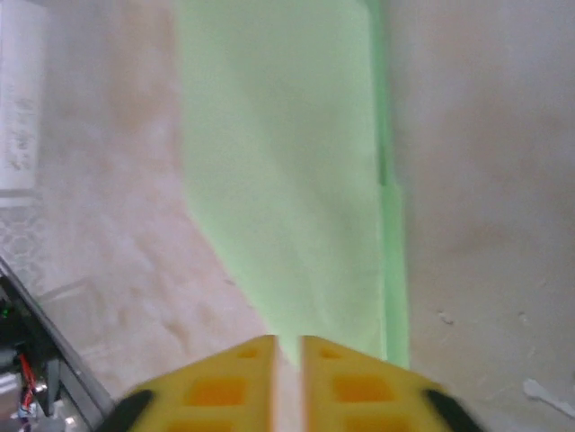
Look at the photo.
What translation of the gripper, in its own frame, lands the fingertips on the green sheet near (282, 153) in cm? Format: JSON Use signs: + is right and up and forward.
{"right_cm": -0.2, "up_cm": 4.1, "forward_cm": 4.8}
